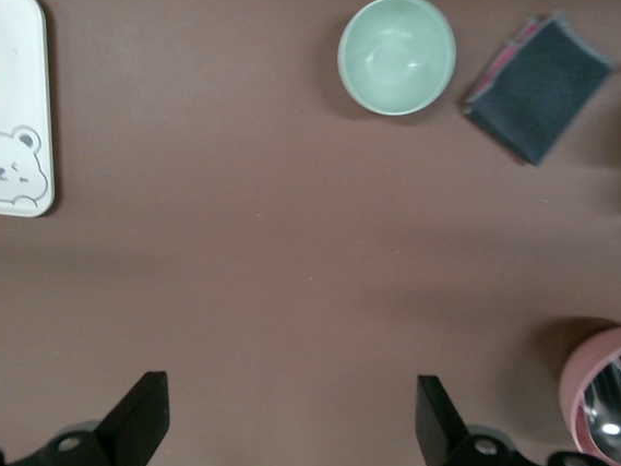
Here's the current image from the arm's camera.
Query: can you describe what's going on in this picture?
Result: a few household items sit around the edges of a plain brownish surface, with the middle left empty. there's a small bowl and a folded cloth near the top, a white item with a cartoon bear on the left, and a cup with something shiny and metal in it at the lower right. two dark gripper fingers poke in from the bottom.
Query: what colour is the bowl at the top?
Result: it's a pale mint green.
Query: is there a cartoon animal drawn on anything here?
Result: yes, there's a cartoon bear on the white item at the left.
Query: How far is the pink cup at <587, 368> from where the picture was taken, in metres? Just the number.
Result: 0.487
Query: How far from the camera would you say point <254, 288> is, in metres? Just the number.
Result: 0.571
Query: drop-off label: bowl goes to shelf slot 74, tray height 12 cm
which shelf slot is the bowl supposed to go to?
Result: the bowl goes to shelf slot 74.
